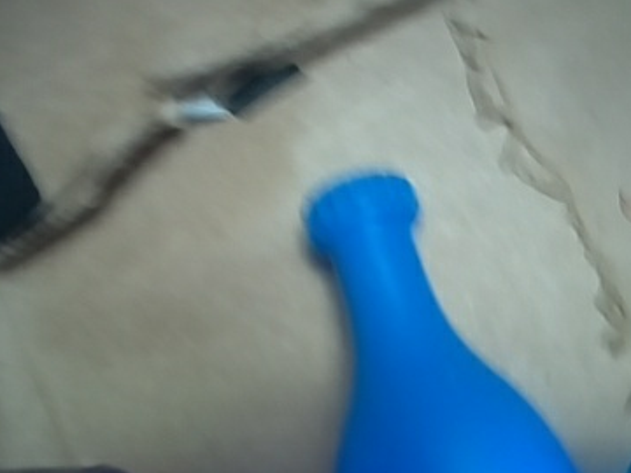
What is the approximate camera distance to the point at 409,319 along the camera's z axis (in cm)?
7.9

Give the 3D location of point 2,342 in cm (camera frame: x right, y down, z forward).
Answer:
(-5.4, 1.8, 10.0)

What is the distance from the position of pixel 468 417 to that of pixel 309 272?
3.7 cm

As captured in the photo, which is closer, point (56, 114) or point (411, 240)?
point (411, 240)

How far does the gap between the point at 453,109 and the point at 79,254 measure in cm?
6.9

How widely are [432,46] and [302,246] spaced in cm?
4.1

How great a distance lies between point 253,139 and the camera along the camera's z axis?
102 mm

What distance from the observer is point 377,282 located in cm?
8.2

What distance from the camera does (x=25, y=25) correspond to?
0.110m

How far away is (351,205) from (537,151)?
0.117 feet

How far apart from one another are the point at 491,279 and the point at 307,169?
3.6cm

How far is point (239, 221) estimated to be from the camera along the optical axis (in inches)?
3.92

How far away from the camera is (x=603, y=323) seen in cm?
8.9

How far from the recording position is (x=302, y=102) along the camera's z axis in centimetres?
10.2

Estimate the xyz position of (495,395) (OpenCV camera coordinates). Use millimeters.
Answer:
(23, 20, 72)

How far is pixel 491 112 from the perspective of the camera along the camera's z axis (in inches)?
3.88

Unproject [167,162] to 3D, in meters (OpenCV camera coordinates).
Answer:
(-0.026, -0.013, 0.103)

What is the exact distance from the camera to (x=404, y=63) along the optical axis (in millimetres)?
102
